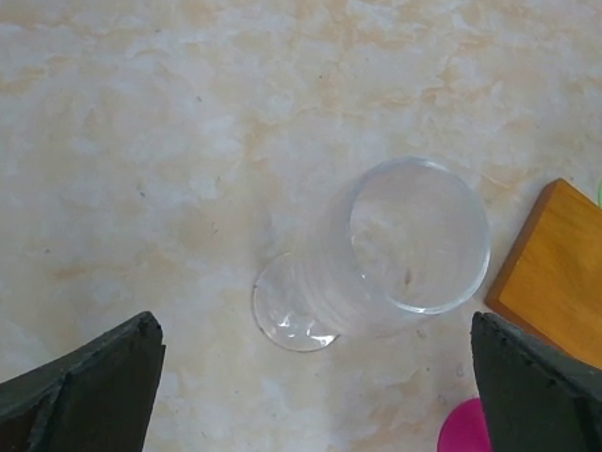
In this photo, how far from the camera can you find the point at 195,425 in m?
0.32

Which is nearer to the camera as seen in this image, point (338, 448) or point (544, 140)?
point (338, 448)

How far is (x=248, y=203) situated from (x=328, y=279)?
6.61 inches

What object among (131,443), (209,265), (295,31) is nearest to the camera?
(131,443)

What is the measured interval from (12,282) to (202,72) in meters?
0.19

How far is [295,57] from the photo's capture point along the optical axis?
1.328 ft

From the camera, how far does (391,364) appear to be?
0.35 m

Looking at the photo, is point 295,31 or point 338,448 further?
point 295,31

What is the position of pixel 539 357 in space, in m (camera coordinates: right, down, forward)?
(0.049, 0.027, 0.105)

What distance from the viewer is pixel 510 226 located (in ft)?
1.34

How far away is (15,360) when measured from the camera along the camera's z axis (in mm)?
303

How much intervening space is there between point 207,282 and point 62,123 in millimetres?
139

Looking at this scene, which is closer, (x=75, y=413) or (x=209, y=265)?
(x=75, y=413)

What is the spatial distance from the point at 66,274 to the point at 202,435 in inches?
5.04

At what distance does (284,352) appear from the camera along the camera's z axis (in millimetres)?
341

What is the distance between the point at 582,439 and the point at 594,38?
19.97 inches

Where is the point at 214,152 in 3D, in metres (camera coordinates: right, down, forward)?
(-0.059, -0.050, 0.368)

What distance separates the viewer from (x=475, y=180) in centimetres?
41.3

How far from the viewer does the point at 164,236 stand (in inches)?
13.53

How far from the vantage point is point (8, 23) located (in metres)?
0.36

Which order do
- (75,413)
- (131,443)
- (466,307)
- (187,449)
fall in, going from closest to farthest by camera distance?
1. (75,413)
2. (131,443)
3. (187,449)
4. (466,307)

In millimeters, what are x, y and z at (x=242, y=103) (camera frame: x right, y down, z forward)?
(-41, -87, 384)

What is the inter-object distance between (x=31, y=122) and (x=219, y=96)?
4.85 inches
